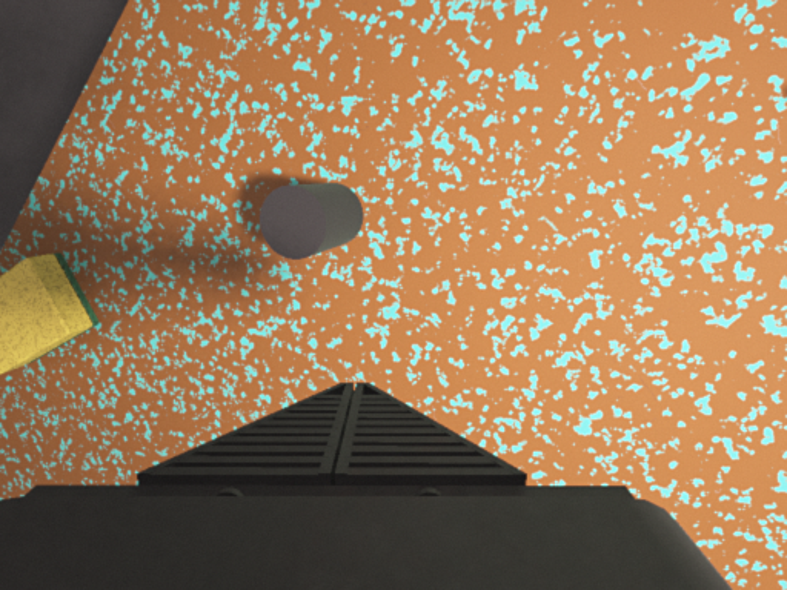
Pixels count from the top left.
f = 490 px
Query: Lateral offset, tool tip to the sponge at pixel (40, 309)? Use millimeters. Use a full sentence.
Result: The side-to-side move that centers the gripper on the sponge at pixel (40, 309) is 277 mm left.
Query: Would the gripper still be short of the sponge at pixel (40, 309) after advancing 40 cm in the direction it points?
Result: No.
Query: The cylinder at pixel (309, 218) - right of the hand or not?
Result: No.
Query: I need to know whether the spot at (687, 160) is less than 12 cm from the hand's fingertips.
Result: No.
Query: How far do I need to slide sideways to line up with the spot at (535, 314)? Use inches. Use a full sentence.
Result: To line the gripper up with the spot at (535, 314), it needs to move 4.1 in right.
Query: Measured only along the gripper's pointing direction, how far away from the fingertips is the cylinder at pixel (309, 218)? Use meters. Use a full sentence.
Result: The along-axis distance from the fingertips to the cylinder at pixel (309, 218) works out to 0.147 m.
